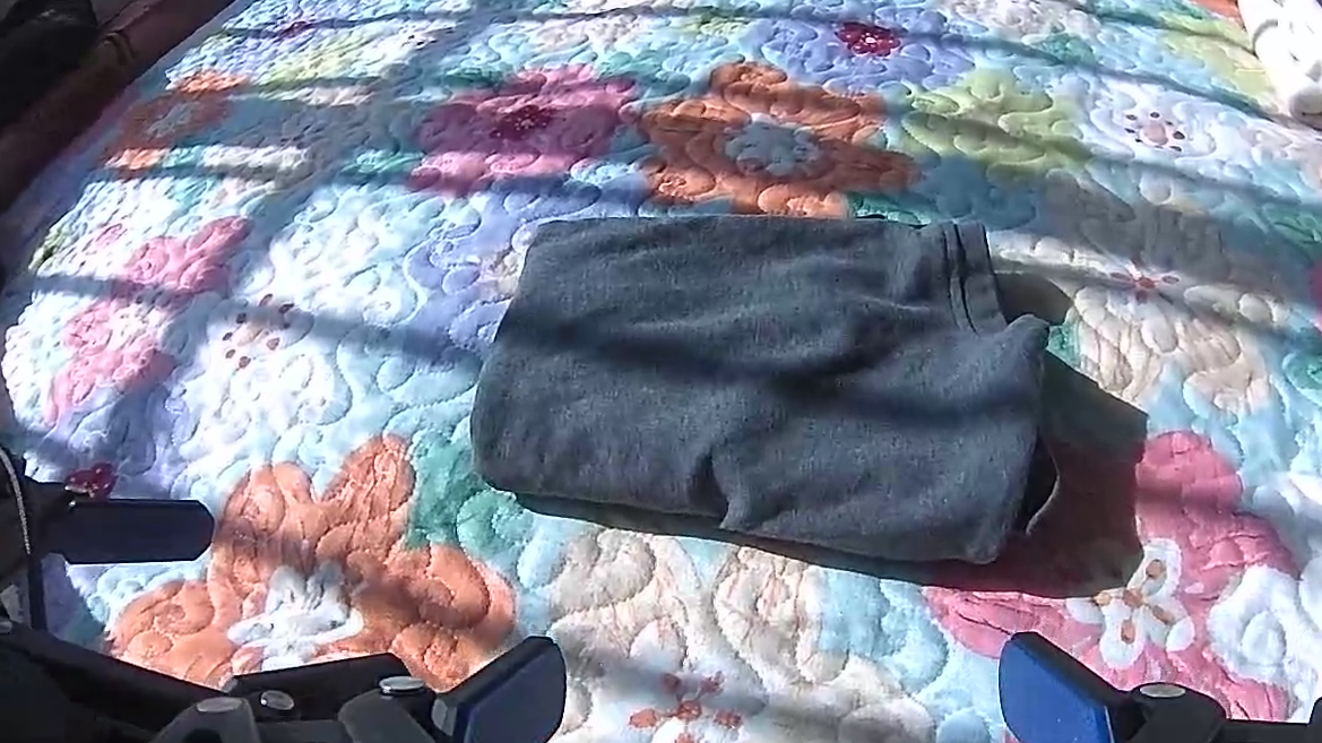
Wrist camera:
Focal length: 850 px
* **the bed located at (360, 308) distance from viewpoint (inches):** 16.2
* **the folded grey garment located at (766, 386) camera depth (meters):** 0.345
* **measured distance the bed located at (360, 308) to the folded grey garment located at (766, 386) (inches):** 9.3
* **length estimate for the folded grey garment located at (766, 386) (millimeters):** 236
